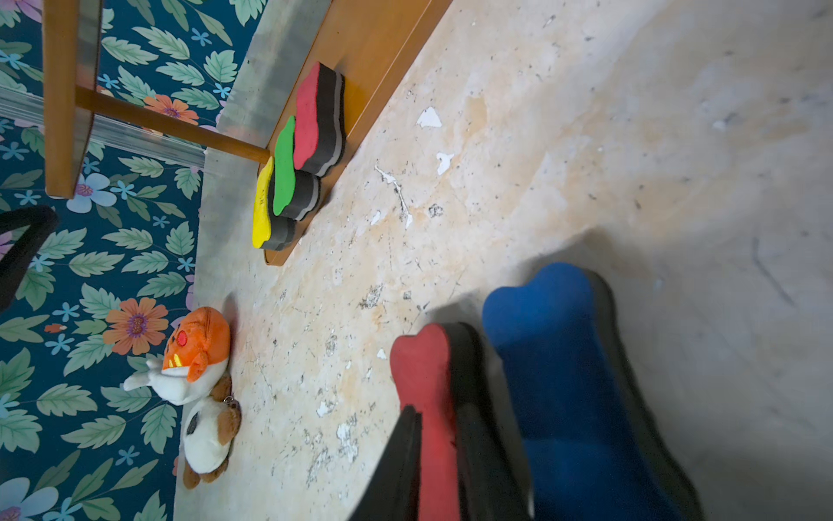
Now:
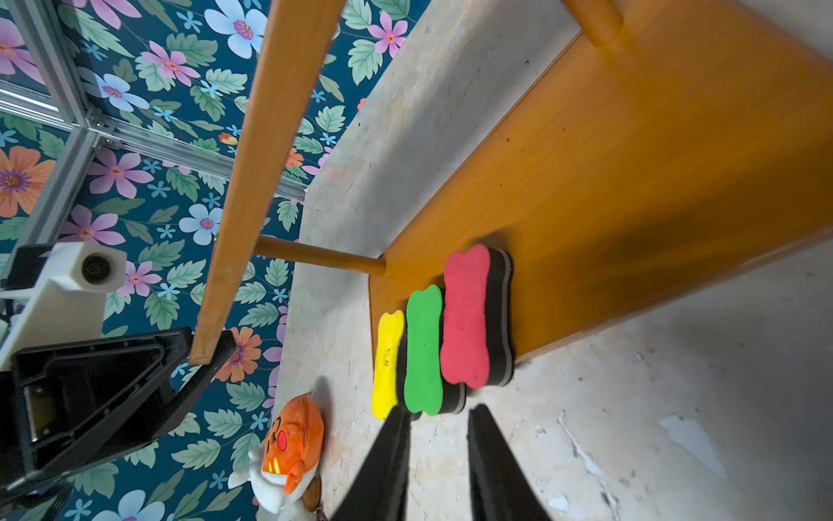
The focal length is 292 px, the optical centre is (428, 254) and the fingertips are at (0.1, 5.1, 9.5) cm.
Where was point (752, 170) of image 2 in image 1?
out of view
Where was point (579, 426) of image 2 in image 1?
[384, 161]
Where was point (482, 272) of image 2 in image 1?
[314, 76]
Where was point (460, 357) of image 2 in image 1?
[303, 144]
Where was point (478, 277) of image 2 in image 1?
[313, 83]
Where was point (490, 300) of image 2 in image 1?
[321, 95]
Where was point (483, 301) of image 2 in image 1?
[315, 95]
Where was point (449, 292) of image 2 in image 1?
[297, 109]
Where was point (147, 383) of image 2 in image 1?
out of view
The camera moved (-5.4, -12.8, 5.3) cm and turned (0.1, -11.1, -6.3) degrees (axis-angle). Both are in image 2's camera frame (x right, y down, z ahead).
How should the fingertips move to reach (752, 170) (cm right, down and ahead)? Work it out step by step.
Match in image 1: out of view, so can't triangulate
Depth by eye ≈ 9.7 cm
Right of the camera ≈ 10.8 cm
Down from the camera ≈ -2.6 cm
From the fingertips = (right, down, depth) − fingertips = (10.8, -2.6, 9.7) − (0.1, 5.1, 9.5) = (10.7, -7.7, 0.2) cm
Between the fingers? no
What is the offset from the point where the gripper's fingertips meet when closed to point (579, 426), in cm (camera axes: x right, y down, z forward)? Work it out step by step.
Match in image 1: (384, 161)
Lens distortion: small
Corrected for the turn = (384, 161) rotated by (-0.1, 11.1, 6.3) degrees = (451, 161)
Shift in y = 161 − 426 = -265 px
Pixels from centre = 161 − 254 = -93 px
Depth = (focal length × move down − pixels from centre × move ahead) / shift = (292 × (-12.8) − (-93) × 5.3) / (-265) = (-3737.6 − (-492.9)) / (-265) = -3244.7 / (-265) = 12.2 cm
Right of the camera ≈ 6.2 cm
Down from the camera ≈ 6.7 cm
From the fingertips = (right, down, depth) − fingertips = (6.2, 6.7, 12.2) − (0.1, 5.1, 9.5) = (6.1, 1.6, 2.7) cm
Between the fingers? no
